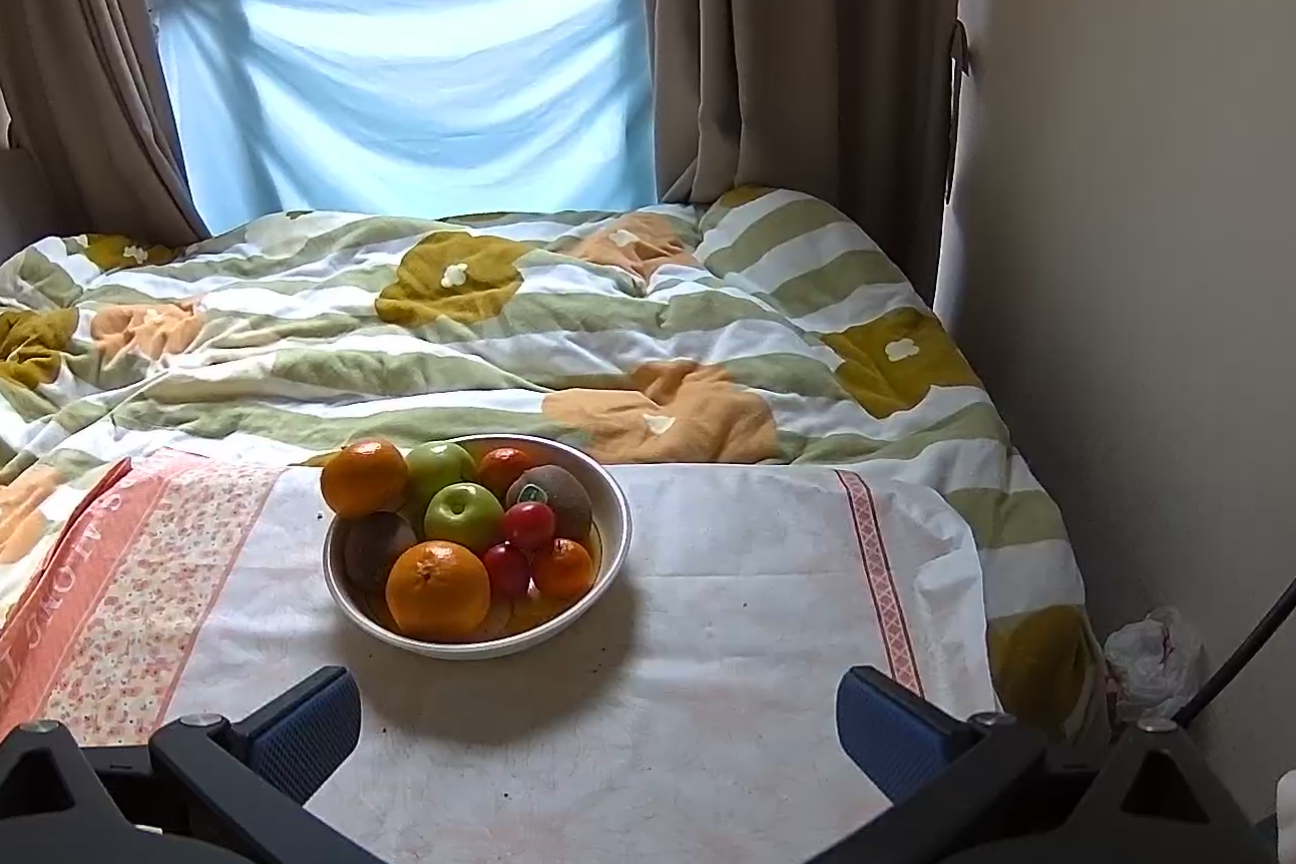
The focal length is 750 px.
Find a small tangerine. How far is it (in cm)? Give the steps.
Position in the image: (562, 568)
Endpoints: (534, 581), (592, 559)
Apparent size = sqrt((592 - 534)**2 + (581 - 559)**2) = 62 px
True size ~ 3.7 cm
Distance from the camera = focal length * true size / apparent size = 750 * 3.7 / 62 = 44.8 cm
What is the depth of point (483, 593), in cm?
42.8
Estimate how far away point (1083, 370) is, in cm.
92.7
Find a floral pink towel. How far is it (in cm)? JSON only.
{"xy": [111, 603], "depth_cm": 47.7}
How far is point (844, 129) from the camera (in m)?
1.296
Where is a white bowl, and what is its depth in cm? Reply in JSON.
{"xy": [612, 523], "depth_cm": 48.8}
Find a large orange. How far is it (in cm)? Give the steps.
Position in the image: (439, 590)
Endpoints: (385, 591), (490, 591)
Apparent size = 490 - 385 = 105 px
True size ~ 6.1 cm
Distance from the camera = focal length * true size / apparent size = 750 * 6.1 / 105 = 43.6 cm
